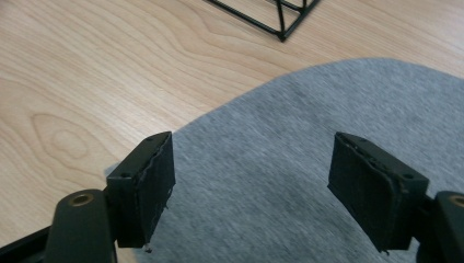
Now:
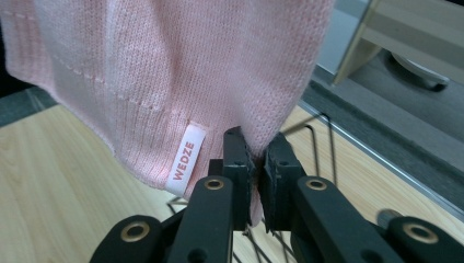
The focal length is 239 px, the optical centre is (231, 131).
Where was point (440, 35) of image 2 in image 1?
out of view
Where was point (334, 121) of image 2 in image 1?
out of view
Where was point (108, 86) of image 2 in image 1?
out of view
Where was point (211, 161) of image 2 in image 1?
moved
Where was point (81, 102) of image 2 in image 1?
out of view
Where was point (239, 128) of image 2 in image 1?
moved
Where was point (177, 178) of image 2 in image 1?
out of view
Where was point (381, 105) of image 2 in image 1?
out of view
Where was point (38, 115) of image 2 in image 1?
out of view
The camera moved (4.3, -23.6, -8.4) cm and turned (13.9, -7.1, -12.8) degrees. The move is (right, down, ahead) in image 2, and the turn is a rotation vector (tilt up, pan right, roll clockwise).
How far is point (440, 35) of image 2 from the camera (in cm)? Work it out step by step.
Same point in image 1: out of view, so can't triangulate
Depth ≈ 98.1 cm
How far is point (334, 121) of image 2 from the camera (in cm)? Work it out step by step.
Same point in image 1: out of view, so can't triangulate
Depth ≈ 126.2 cm
